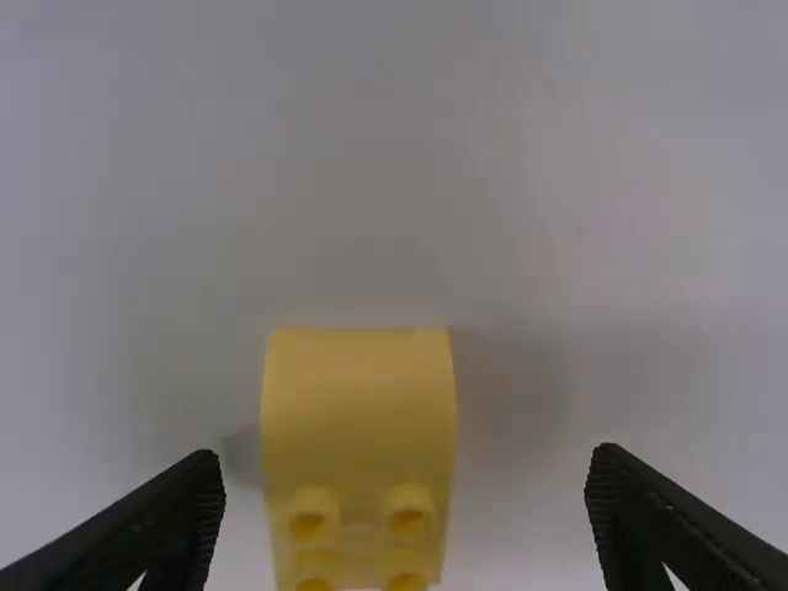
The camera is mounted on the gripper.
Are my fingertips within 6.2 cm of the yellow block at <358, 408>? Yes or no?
Yes.
